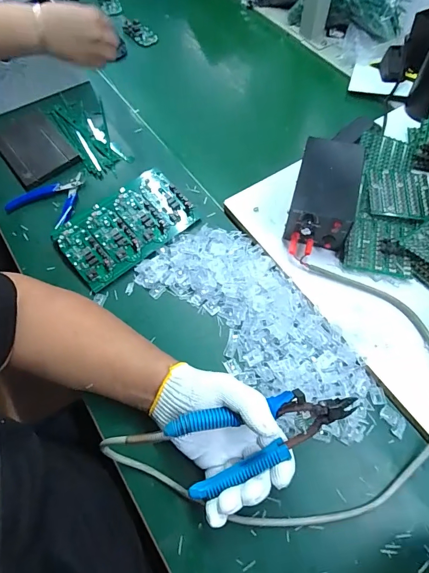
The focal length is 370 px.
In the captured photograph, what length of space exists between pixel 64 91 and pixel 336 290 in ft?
1.931

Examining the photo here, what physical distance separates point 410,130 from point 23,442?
698 millimetres

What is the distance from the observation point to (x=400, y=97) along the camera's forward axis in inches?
26.49

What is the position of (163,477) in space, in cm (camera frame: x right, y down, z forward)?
(-5.5, 20.4, 39.6)

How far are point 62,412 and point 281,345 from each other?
12.84 inches

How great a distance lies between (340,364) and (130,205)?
356 millimetres

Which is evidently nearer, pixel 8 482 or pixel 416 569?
pixel 8 482

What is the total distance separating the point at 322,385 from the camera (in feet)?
1.411

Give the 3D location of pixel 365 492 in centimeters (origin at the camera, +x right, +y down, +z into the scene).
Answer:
(15.8, 21.5, 38.6)

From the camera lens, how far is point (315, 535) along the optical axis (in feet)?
1.213

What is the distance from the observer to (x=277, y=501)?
384 millimetres

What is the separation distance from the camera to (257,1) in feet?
2.725

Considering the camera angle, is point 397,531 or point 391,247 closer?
point 397,531

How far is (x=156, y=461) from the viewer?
39.9cm

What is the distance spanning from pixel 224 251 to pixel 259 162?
49.7 cm

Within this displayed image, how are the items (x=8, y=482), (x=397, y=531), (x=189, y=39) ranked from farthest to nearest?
(x=189, y=39)
(x=397, y=531)
(x=8, y=482)

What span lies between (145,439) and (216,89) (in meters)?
0.812

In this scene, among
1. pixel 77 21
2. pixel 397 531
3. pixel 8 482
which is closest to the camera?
pixel 8 482

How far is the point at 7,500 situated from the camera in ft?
0.925

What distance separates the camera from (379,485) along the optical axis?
1.279 feet

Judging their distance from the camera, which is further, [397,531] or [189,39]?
[189,39]

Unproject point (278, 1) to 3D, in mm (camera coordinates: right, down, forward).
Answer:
(143, -635, 823)

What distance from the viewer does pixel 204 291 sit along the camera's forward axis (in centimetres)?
48.8
